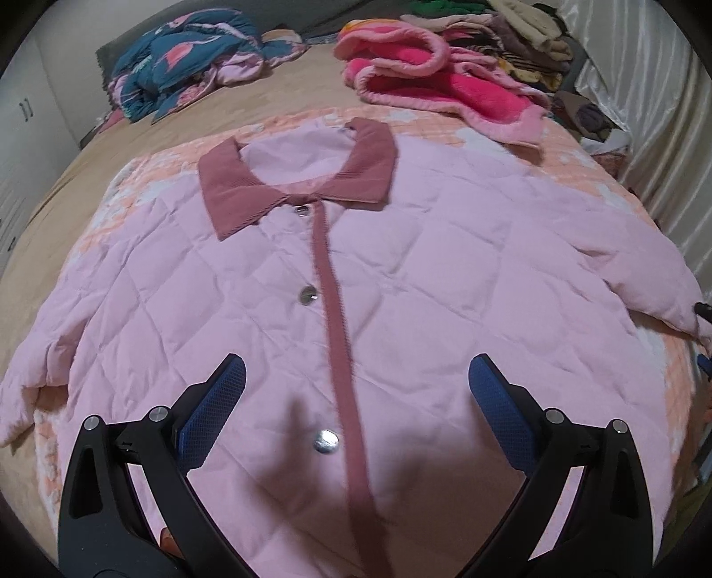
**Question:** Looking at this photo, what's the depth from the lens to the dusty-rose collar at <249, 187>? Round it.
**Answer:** 25 cm

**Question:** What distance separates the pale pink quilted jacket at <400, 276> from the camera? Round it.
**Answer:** 20 cm

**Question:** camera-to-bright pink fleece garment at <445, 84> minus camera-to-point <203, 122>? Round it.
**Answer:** -8 cm

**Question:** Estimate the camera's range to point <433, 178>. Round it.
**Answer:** 26 cm

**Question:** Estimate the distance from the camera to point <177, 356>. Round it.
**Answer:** 17 cm

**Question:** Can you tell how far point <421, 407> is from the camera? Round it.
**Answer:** 14 cm

